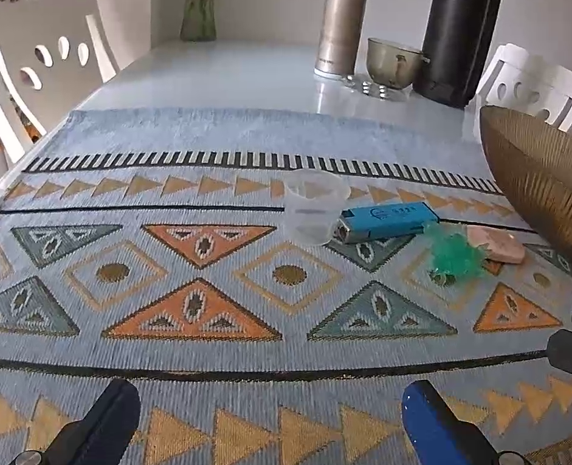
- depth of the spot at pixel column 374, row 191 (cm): 29.5
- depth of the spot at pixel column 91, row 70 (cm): 63.4
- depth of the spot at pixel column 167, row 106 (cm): 40.1
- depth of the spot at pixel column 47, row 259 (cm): 19.1
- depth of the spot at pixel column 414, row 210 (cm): 25.7
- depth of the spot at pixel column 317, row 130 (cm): 38.4
